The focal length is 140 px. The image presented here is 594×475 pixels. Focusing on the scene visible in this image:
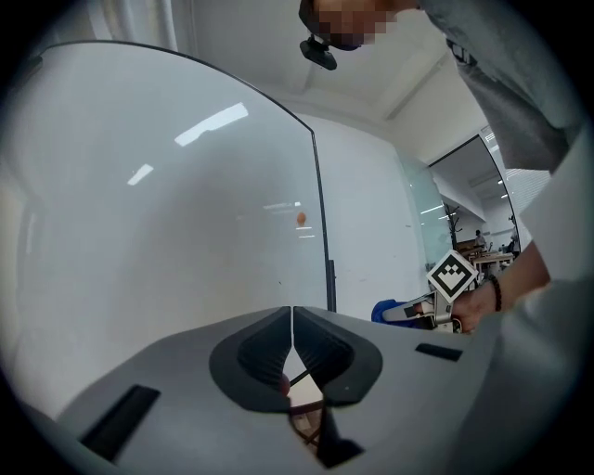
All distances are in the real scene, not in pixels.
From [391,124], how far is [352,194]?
6.945 ft

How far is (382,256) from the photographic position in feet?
3.454

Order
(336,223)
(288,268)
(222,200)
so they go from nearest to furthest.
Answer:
(222,200) → (288,268) → (336,223)

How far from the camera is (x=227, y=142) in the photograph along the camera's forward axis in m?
0.261

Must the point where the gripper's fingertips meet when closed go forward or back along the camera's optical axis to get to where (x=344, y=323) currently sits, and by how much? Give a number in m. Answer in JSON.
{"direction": "back", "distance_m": 0.037}

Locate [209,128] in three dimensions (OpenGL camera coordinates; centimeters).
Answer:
(-19.0, 23.9, -22.9)

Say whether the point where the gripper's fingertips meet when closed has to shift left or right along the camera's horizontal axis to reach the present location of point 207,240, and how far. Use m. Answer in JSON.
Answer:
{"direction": "left", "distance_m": 0.164}

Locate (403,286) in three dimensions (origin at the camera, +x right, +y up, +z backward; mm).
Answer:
(1002, -458, -1094)

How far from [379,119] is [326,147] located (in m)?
1.665

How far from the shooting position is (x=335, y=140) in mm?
1098

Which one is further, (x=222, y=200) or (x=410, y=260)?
(x=410, y=260)

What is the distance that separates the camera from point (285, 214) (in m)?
0.359

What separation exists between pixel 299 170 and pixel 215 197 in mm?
285

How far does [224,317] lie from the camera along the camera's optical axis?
0.217m

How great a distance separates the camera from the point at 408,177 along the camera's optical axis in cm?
134.6

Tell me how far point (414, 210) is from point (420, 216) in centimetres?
14.2

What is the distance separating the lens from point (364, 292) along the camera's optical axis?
0.956 metres

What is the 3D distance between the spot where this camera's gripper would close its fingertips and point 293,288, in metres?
0.252

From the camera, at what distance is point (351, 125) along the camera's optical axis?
4.113ft

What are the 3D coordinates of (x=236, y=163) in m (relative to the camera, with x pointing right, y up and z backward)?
(-0.133, 0.163, -0.273)

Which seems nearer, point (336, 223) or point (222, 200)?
point (222, 200)

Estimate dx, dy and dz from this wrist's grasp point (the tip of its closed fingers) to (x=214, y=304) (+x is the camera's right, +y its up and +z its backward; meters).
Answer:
(-0.151, -0.064, -0.101)

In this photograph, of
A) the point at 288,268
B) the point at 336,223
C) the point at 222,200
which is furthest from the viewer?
the point at 336,223

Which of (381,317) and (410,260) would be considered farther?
(410,260)

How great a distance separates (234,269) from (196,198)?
0.147 meters

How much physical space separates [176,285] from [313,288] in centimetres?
34.1

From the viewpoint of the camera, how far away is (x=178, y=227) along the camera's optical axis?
18.9 centimetres
